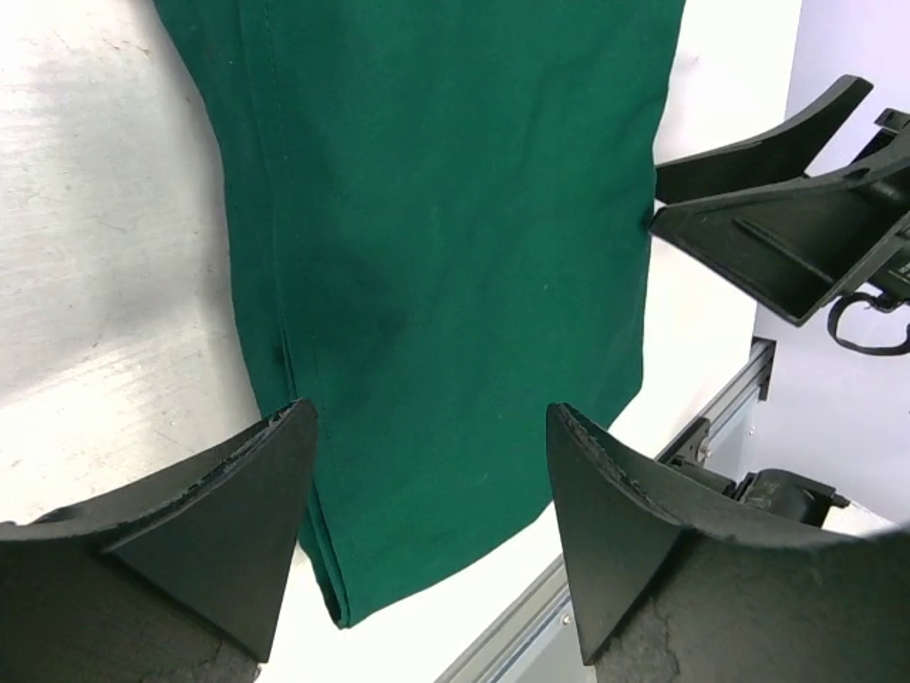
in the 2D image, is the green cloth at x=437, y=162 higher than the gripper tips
yes

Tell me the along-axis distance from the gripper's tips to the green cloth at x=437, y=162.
4.0 inches

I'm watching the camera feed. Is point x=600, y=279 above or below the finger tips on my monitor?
above

